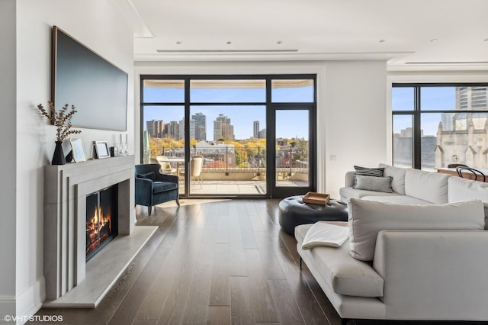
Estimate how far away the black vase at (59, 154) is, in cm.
211.5
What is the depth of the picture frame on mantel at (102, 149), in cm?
289.4
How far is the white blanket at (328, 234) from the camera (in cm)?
221.7
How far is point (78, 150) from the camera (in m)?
2.403
